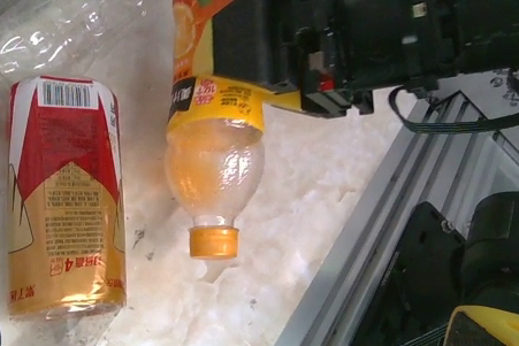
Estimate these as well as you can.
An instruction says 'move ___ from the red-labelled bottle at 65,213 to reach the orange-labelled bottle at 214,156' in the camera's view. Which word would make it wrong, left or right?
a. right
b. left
b.
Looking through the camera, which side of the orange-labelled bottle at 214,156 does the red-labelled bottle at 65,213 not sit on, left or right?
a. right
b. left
a.
